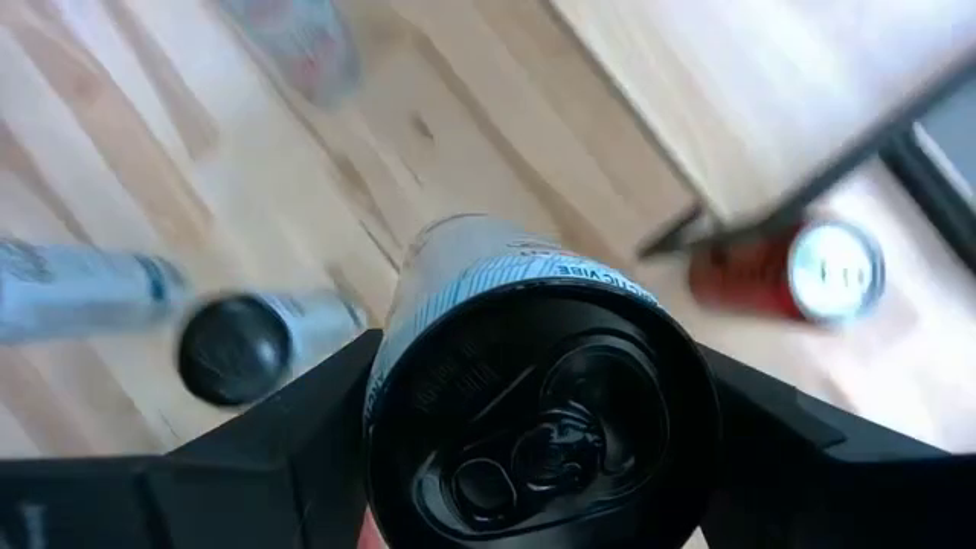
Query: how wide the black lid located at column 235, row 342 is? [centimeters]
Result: Around 5.0 centimeters across.
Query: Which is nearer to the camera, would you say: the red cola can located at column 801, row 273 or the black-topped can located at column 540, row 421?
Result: That's the black-topped can.
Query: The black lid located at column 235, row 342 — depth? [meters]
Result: Estimated at 0.230 meters.
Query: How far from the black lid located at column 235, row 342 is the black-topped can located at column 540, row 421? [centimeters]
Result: Around 20.0 centimeters, point to point.
